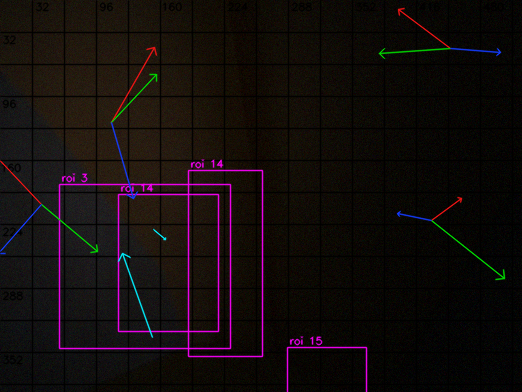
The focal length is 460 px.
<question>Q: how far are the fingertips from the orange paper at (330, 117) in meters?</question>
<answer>0.056 m.</answer>
